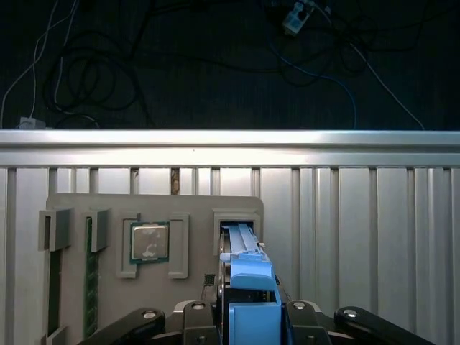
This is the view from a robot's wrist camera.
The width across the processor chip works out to 0.035 metres.
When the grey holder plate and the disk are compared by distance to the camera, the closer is the disk.
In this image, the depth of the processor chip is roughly 0.260 metres.
